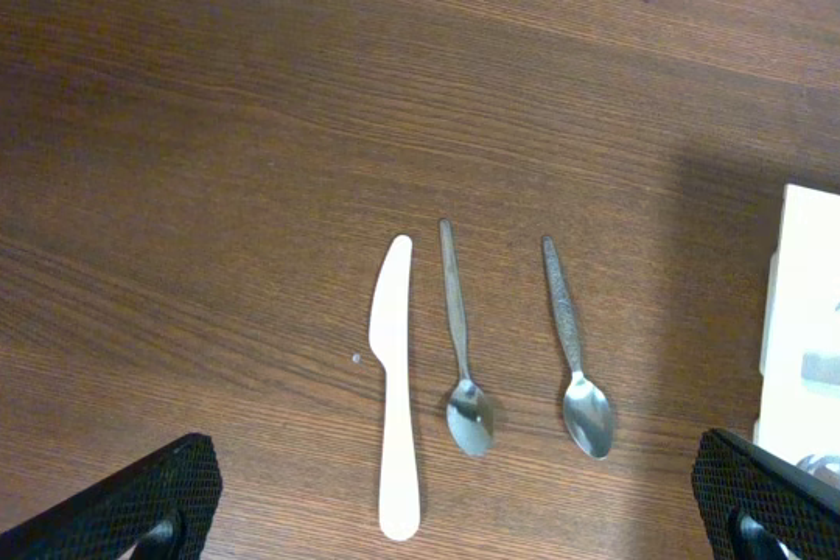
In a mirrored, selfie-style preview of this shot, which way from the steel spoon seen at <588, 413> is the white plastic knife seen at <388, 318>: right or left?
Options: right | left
right
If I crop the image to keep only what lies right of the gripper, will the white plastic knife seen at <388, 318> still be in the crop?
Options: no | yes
no
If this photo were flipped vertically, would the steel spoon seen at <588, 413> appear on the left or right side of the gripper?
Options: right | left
right
